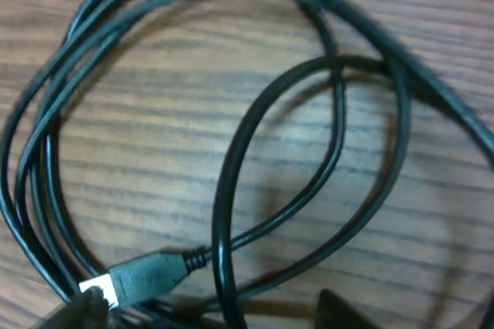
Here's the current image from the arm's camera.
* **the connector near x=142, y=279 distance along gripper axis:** 3.4cm.
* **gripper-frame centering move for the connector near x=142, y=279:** 2.9cm to the left, 2.1cm down.
